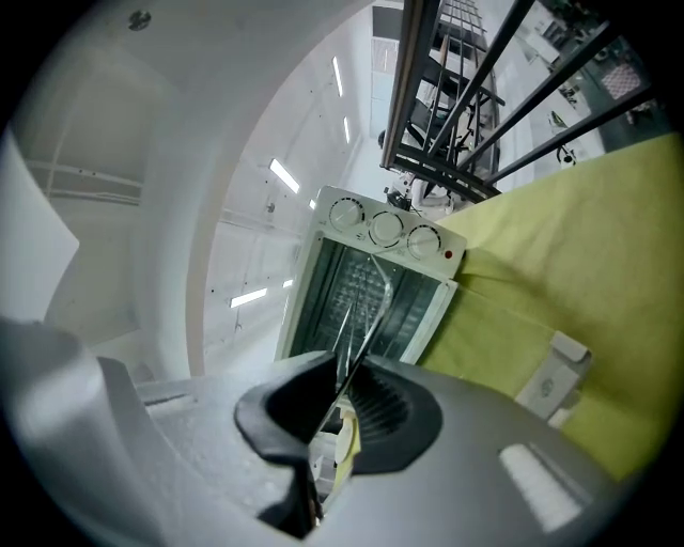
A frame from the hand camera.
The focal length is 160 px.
Estimate the distance from the camera to the spot at [425, 355].
A. 0.26 m
B. 0.13 m
A
Tell me the distance between the spot at [210, 321] and the spot at [271, 197].
A. 1.71 m
B. 0.53 m
C. 0.95 m
D. 3.10 m
D
Is the spot at [214, 313] out past 2 m from the camera?
A. Yes
B. No
A
Find the depth of the spot at [215, 294].
A. 5.64 m
B. 2.79 m
C. 8.02 m
D. 3.97 m
B
Figure out whether the spot at [210, 321] or the spot at [282, 218] is nearer the camera.
A. the spot at [282, 218]
B. the spot at [210, 321]
B
Estimate the distance from the camera to the spot at [271, 197].
A. 3.42 m
B. 1.94 m
C. 1.10 m
A
Work out how far the spot at [425, 355] is from the spot at [214, 313].
A. 7.55 m
B. 2.04 m
C. 3.92 m
D. 14.52 m
C
